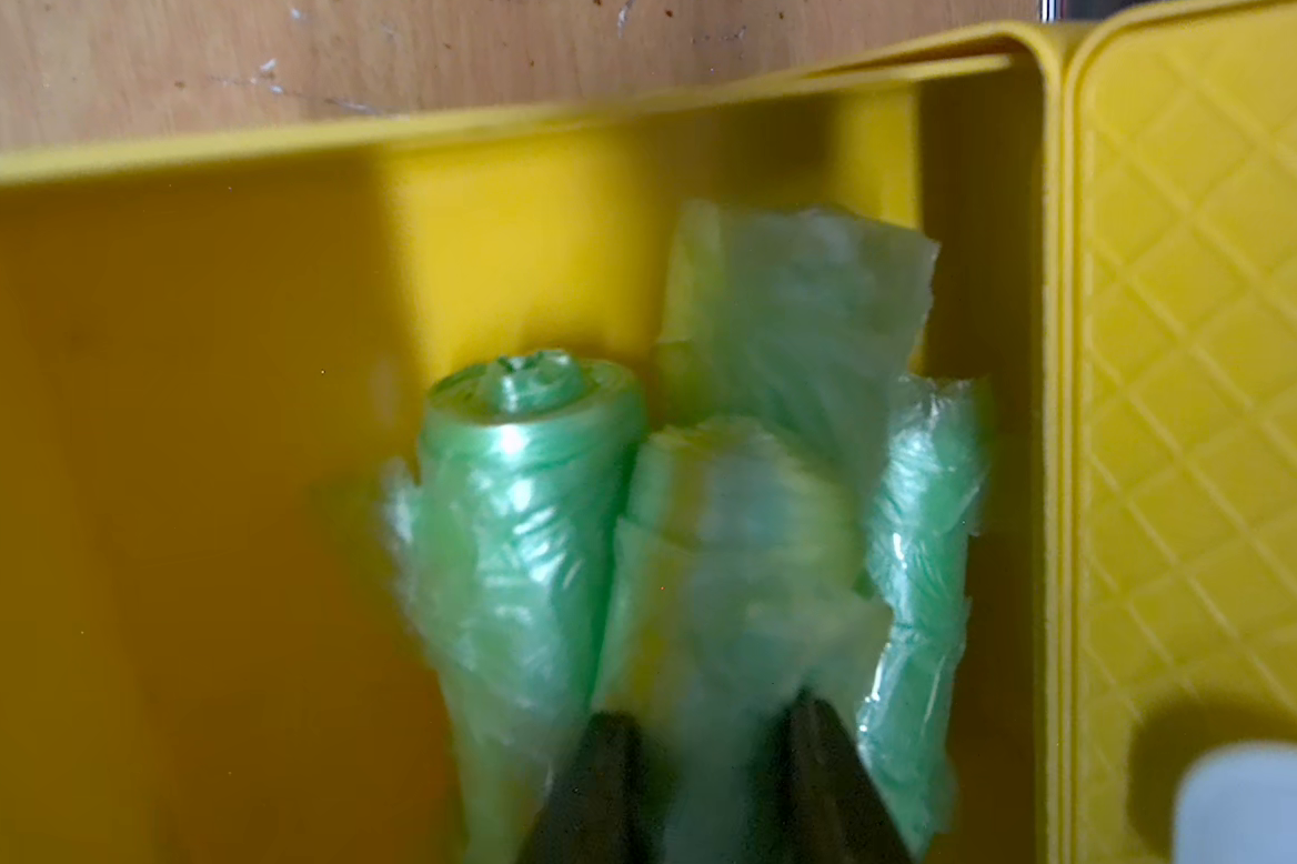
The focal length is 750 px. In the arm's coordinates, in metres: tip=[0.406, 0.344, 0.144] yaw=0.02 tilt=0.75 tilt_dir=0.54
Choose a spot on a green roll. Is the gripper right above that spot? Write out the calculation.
Green roll: at (719, 540)
Going straight down, the gripper lands at: (695, 747)
Error right in the image ≈ 0.002 m
Error up in the image ≈ 0.026 m
Image right, in the arm's axes = (cos(yaw), sin(yaw)) = (cos(0.02), sin(0.02)) = (1.000, 0.020)
Image up, in the arm's axes = (-sin(yaw), cos(yaw)) = (-0.020, 1.000)
Move = error right × image right + error up × image up = 0.002 × (1.000, 0.020) + 0.026 × (-0.020, 1.000) = (0.001, 0.026) m
New position = tip + move = (0.406, 0.344) + (0.001, 0.026) = (0.407, 0.370) m
Length of the move = √(0.001² + 0.026²) = 0.026 m
Lined up (within 0.02 m)? 0.026 ≥ 0.02, so no
